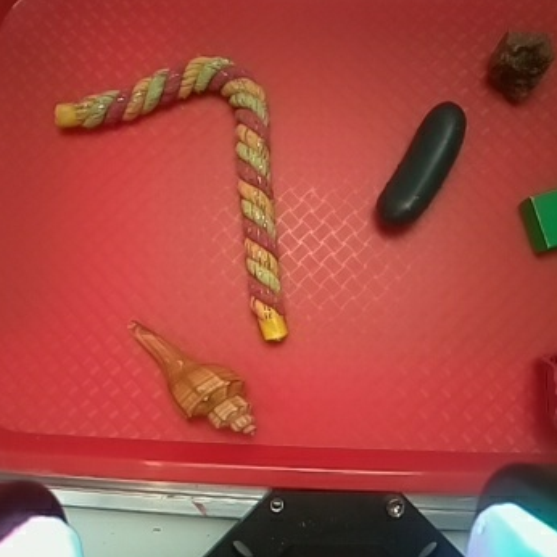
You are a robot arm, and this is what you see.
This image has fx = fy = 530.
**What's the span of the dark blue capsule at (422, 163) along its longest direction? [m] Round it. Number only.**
0.08

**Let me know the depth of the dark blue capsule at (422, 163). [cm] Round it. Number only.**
28

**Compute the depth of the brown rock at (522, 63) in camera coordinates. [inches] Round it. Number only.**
11

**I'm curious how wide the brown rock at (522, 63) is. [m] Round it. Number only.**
0.03

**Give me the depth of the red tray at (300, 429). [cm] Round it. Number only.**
29

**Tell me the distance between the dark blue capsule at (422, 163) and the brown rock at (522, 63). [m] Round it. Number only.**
0.08

